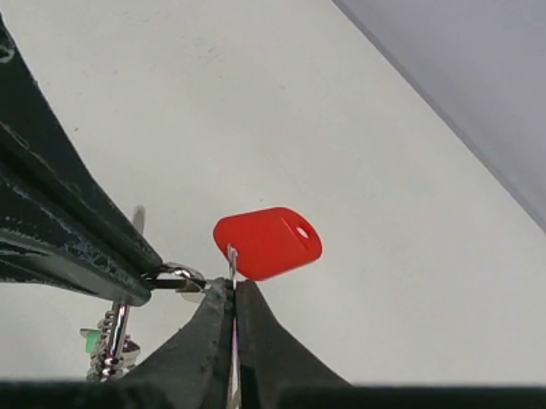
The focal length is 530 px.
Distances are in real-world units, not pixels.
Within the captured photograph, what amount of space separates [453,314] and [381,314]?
89 mm

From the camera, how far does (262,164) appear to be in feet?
1.979

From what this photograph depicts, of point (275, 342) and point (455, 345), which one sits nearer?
point (275, 342)

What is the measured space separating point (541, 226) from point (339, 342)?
0.341 m

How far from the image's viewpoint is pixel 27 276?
0.140 m

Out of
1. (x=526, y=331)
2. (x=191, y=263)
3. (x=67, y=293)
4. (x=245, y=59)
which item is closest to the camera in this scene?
(x=67, y=293)

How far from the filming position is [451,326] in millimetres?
581

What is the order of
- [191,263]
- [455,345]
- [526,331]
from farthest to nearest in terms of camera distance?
[526,331]
[455,345]
[191,263]

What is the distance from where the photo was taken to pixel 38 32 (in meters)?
0.593

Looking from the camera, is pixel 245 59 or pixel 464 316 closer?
pixel 464 316

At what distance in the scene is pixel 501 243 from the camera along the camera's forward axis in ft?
2.163

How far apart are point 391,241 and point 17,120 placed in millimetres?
539

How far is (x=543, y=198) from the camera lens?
702 millimetres

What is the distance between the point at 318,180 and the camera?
618 millimetres

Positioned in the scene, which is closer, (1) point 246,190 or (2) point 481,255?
(1) point 246,190

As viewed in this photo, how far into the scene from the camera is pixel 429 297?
589 millimetres

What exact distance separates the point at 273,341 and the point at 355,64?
0.676 meters

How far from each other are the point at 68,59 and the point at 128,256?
1.699 ft

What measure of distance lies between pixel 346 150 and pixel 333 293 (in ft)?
0.614

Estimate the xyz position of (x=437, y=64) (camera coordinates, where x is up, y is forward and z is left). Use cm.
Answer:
(18.6, 72.9, -21.8)

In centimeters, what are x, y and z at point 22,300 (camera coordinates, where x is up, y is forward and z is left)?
(-8.4, 45.0, 22.0)

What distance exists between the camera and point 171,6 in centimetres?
67.5

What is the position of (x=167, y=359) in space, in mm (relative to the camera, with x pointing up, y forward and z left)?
(-26, 86, 18)
